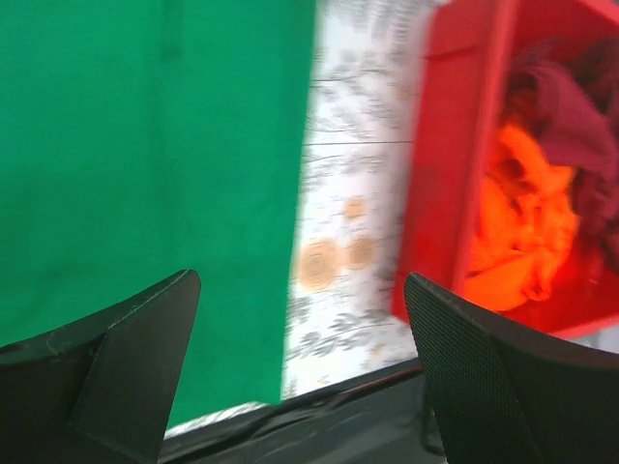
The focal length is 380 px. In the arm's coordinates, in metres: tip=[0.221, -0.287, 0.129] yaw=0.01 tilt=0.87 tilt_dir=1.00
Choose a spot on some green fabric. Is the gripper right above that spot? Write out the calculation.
Green fabric: pixel (153, 115)
Where the gripper would land: (205, 235)
Error right in the picture ≈ -0.029 m
Error up in the picture ≈ 0.072 m
Picture right, in the arm's axes = (cos(yaw), sin(yaw)) = (cos(0.01), sin(0.01)) = (1.000, 0.010)
Picture up, in the arm's axes = (-sin(yaw), cos(yaw)) = (-0.010, 1.000)
Move = error right × picture right + error up × picture up = -0.029 × (1.000, 0.010) + 0.072 × (-0.010, 1.000) = (-0.030, 0.072) m
Target = tip + move = (0.221, -0.287) + (-0.030, 0.072) = (0.191, -0.215) m
Length of the move = √((-0.030)² + 0.072²) = 0.078 m
Lined up (within 0.02 m)? 0.078 ≥ 0.02, so no
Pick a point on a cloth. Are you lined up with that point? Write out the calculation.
Cloth: pixel (527, 226)
Where the gripper would land: (205, 235)
Error right in the picture ≈ 0.303 m
Error up in the picture ≈ -0.012 m (measured parallel to the ground, though from here the point appears above the landing spot)
Picture right, in the arm's axes = (cos(yaw), sin(yaw)) = (cos(0.01), sin(0.01)) = (1.000, 0.010)
Picture up, in the arm's axes = (-sin(yaw), cos(yaw)) = (-0.010, 1.000)
Move = error right × picture right + error up × picture up = 0.303 × (1.000, 0.010) + (-0.012) × (-0.010, 1.000) = (0.303, -0.009) m
Target = tip + move = (0.221, -0.287) + (0.303, -0.009) = (0.524, -0.296) m
Length of the move = √(0.303² + (-0.009)²) = 0.303 m
Lined up (within 0.02 m)? 0.303 ≥ 0.02, so no
